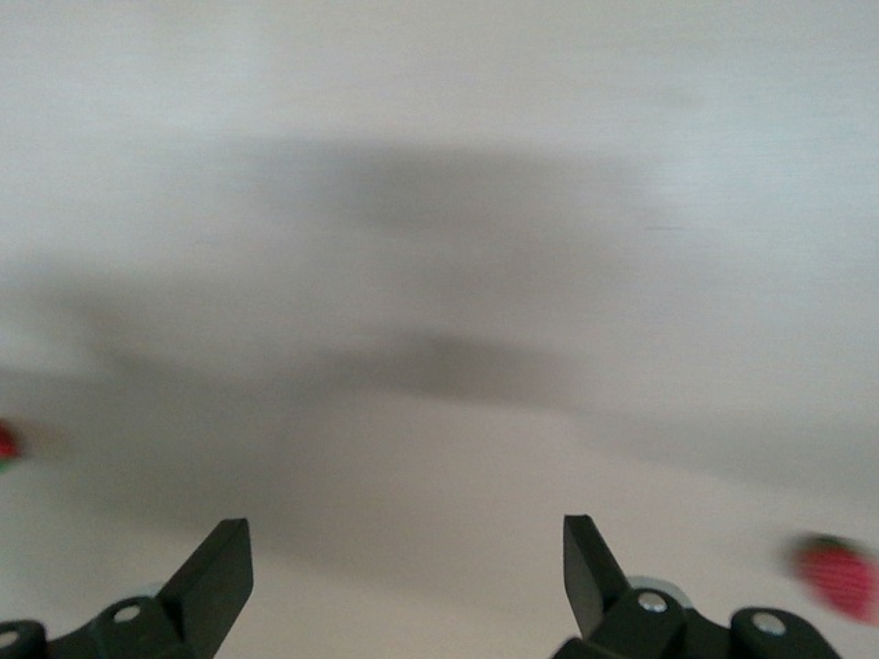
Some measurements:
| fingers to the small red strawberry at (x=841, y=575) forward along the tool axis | 71 millimeters. |
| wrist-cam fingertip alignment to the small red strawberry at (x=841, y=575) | 196 millimeters to the right, 62 millimeters down. |
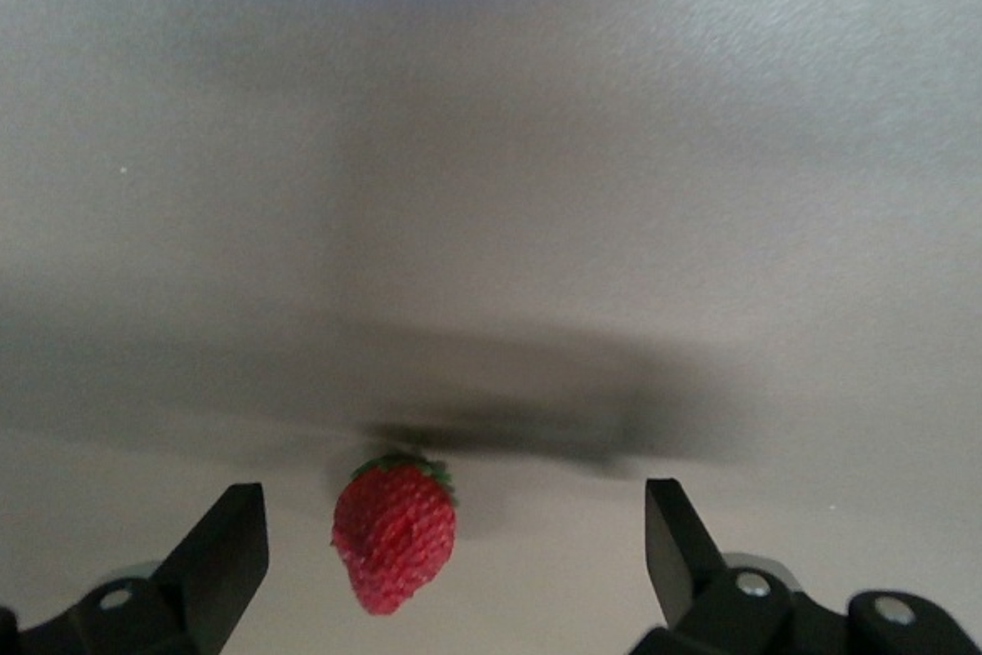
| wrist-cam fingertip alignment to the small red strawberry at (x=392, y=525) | 15 millimeters to the left, 4 millimeters down. |
